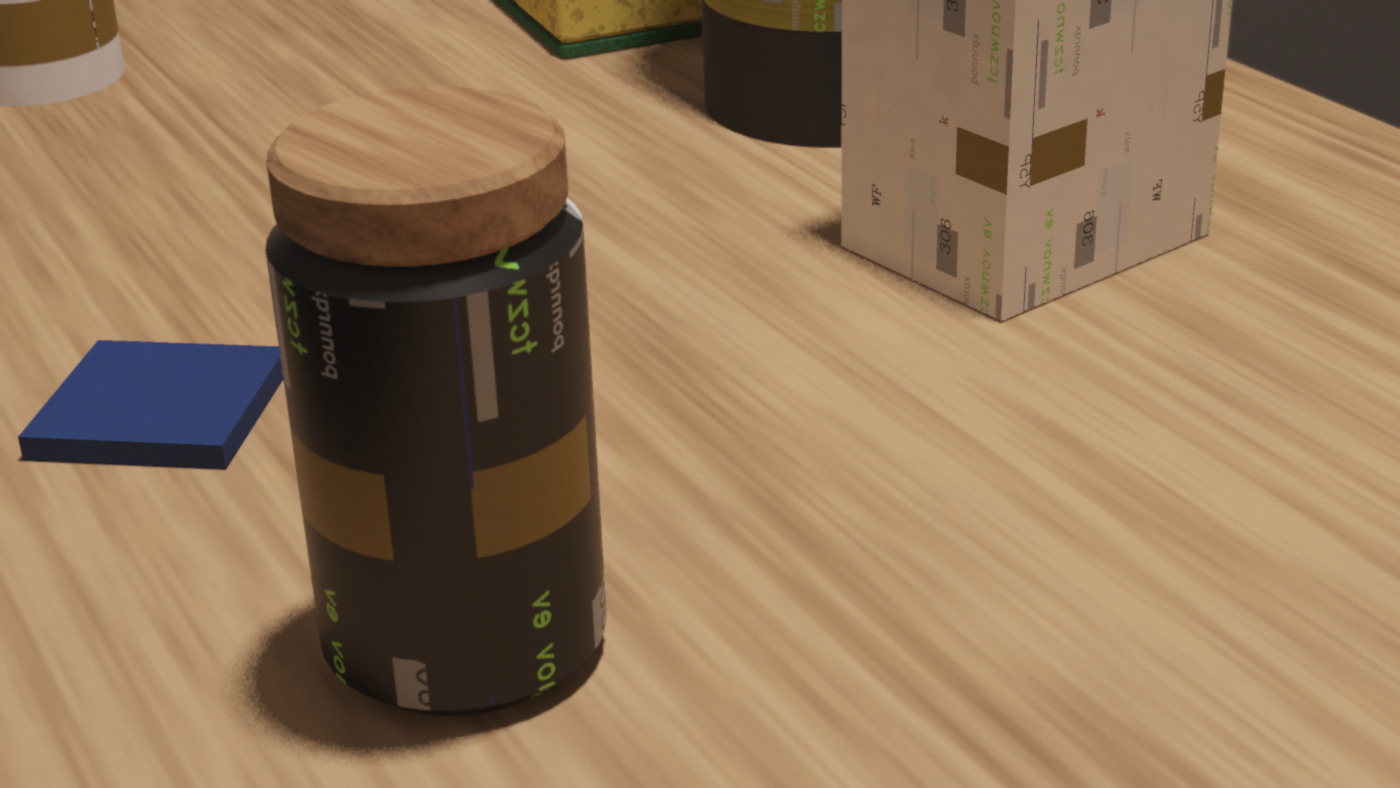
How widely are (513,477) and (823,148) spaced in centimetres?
31.7

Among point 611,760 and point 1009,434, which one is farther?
point 1009,434

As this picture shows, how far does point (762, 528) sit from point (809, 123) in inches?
9.25

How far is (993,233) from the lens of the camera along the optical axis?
570 mm

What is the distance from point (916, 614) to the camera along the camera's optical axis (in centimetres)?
45.8

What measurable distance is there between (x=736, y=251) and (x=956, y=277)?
2.84 inches

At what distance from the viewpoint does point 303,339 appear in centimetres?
39.2

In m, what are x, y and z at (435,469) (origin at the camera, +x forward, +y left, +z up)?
(0.396, 0.050, -0.014)

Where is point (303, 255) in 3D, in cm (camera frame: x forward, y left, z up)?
(38.9, 7.3, 2.6)

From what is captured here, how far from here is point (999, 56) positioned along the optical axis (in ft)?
1.792

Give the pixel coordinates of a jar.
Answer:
(439, 394)

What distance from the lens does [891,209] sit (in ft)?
1.971

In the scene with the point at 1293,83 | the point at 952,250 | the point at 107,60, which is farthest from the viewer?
the point at 1293,83

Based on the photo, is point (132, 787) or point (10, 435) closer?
point (132, 787)

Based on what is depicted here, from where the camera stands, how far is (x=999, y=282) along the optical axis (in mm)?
574

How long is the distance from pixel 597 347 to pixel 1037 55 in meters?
0.141

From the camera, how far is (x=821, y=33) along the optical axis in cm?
67.6

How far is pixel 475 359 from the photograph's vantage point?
38.7 centimetres
